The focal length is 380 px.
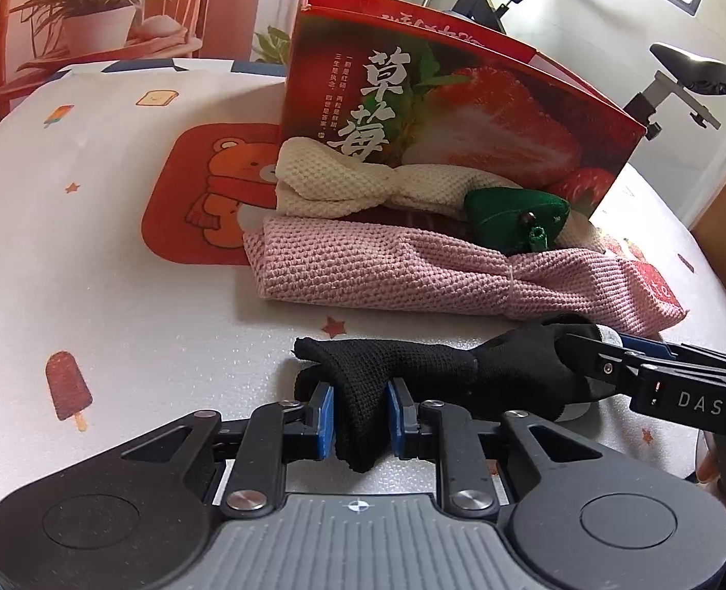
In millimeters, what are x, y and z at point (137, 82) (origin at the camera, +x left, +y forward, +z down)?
(268, 348, -254)

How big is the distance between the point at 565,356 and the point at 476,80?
185mm

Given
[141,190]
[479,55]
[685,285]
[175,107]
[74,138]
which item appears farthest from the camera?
[685,285]

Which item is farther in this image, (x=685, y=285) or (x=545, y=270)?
(x=685, y=285)

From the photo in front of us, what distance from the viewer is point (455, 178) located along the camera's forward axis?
251mm

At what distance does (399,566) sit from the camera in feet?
0.15

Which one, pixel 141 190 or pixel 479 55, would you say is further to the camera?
pixel 141 190

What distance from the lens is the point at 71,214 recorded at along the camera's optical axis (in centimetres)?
20.2

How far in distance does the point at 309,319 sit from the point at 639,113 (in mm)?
975

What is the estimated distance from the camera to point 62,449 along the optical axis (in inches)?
4.75

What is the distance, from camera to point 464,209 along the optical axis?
259 mm

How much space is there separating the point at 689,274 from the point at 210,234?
56.0 cm

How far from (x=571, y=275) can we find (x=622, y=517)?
20.9cm

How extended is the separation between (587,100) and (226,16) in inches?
27.98

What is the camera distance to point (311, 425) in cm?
10.1

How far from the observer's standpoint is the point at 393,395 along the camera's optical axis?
0.13 m

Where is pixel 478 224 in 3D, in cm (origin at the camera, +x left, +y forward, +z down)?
(-7.7, 24.7, -4.7)

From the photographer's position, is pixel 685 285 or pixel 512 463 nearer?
pixel 512 463

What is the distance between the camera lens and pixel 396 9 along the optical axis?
350mm

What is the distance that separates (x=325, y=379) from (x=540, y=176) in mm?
258

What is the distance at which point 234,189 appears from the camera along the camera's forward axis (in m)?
0.25

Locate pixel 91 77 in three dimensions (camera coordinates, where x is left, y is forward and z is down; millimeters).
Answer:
(352, 345, -283)

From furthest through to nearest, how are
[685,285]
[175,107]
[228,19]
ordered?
[228,19] > [685,285] > [175,107]
